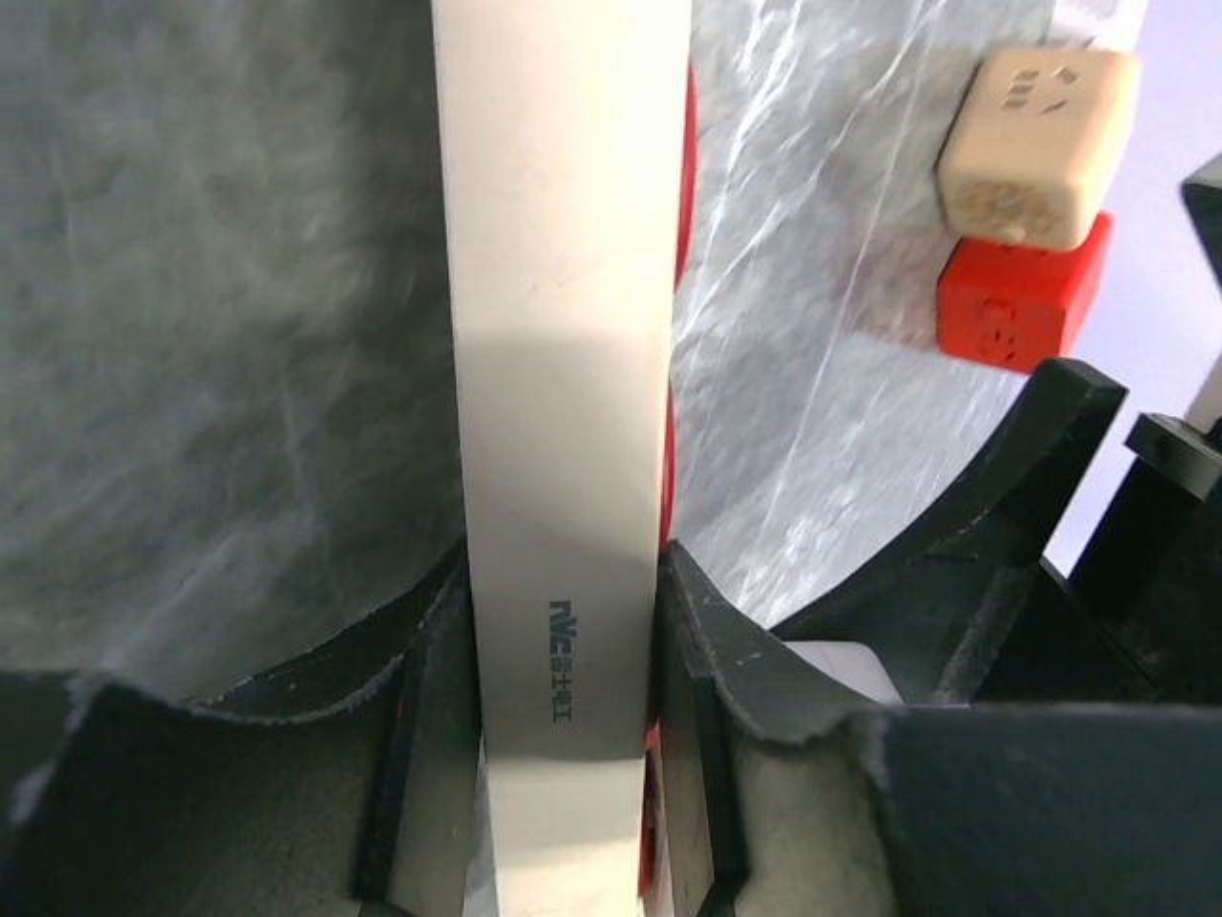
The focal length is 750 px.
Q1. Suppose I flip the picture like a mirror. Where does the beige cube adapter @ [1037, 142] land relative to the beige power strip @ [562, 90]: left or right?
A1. left

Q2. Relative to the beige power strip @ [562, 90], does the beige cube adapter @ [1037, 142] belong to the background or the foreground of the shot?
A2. the background

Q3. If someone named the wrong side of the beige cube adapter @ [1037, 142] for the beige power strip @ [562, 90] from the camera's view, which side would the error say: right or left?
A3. right

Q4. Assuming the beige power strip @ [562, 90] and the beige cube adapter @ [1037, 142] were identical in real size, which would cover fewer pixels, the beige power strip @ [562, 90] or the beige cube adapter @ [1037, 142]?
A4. the beige cube adapter

